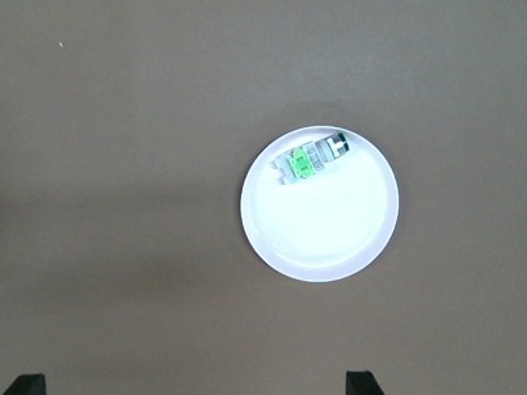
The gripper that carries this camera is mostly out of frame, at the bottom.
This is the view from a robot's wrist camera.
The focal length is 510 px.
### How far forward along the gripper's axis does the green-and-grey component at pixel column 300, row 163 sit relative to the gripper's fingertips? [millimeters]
415 millimeters.

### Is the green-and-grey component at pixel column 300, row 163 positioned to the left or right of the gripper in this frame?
Right.

